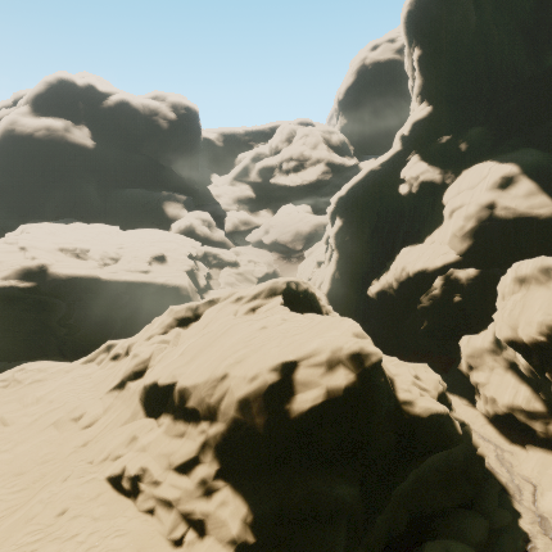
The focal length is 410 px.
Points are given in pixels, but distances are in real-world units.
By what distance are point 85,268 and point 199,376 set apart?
122ft

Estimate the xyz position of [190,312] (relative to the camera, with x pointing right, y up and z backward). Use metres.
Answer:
(-3.87, -1.76, -19.52)

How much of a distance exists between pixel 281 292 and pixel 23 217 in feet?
217

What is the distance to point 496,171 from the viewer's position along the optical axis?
31749 millimetres

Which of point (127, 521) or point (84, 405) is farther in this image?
point (84, 405)

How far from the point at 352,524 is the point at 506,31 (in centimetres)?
4266

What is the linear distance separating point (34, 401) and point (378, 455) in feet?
50.9

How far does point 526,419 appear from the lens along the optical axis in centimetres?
2327

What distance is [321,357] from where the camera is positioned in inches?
447

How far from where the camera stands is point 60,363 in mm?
21226

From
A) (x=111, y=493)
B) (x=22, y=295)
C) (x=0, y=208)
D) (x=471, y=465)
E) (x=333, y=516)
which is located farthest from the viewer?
(x=0, y=208)

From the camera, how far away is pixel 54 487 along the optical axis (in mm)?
13176

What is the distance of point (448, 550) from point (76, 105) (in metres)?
93.2

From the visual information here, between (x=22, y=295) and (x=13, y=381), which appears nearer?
(x=13, y=381)

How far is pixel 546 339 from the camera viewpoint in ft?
63.4

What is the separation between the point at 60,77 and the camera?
85.7 m

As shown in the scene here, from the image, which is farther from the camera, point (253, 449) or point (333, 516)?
point (253, 449)

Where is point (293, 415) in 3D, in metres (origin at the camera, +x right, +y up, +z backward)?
(0.52, -3.78, -10.92)

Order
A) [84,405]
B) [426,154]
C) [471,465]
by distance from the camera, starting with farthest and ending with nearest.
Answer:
[426,154] > [471,465] > [84,405]

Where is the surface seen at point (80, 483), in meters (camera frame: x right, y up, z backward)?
(-6.07, -6.55, -13.21)

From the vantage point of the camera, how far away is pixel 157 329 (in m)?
19.1

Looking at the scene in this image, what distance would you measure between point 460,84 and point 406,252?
18.3m

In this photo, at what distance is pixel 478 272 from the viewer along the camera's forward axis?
30687mm
